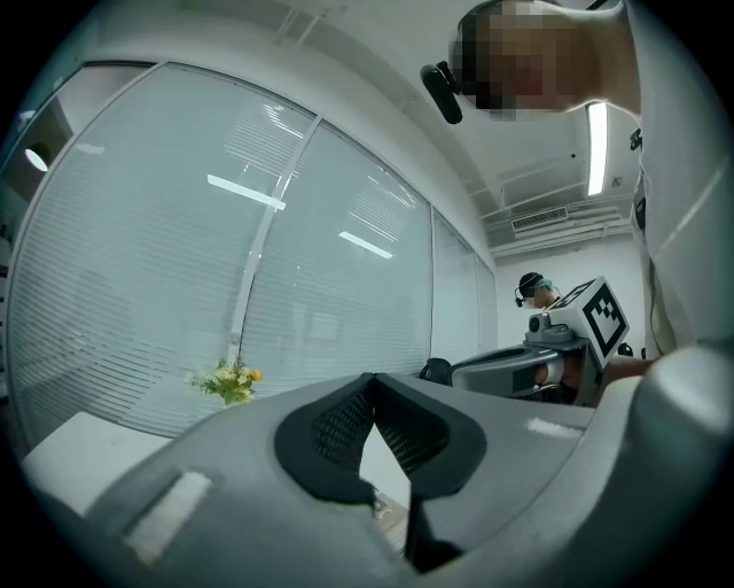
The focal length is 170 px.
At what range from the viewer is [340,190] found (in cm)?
79.4

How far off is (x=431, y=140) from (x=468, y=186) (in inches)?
38.55

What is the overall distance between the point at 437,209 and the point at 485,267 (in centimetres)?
148.8

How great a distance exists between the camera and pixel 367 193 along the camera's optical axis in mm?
910

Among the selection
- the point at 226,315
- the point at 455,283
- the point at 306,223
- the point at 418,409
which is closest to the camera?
the point at 418,409

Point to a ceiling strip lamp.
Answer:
(596, 147)

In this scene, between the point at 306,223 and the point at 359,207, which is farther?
the point at 359,207

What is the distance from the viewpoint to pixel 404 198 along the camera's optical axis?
114.3 cm

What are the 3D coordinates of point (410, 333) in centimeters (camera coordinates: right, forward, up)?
(24.2, 99.3, -24.9)

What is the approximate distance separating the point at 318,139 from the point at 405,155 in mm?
866

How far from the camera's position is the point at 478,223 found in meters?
2.434

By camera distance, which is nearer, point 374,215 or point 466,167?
point 374,215

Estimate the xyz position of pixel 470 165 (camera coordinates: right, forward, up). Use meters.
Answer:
(1.423, 1.905, 1.757)

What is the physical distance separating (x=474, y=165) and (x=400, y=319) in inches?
93.67

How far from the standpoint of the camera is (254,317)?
0.511 meters

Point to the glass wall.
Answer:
(172, 287)

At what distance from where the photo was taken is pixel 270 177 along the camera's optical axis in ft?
1.891

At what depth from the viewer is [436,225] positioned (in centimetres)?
139.8

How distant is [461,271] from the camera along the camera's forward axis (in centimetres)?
162.7
